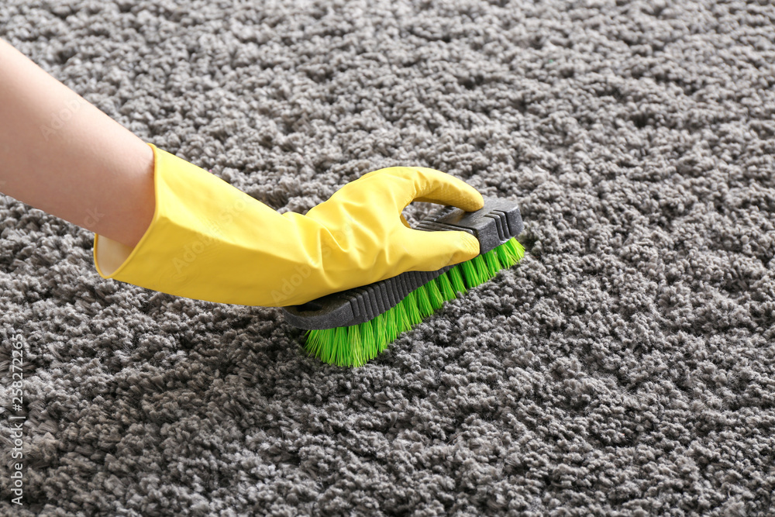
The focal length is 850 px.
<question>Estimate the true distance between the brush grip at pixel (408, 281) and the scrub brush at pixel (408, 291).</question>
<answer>Just about 0.7 cm.</answer>
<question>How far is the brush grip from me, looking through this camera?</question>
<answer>It's roughly 59.1 cm from the lens.</answer>
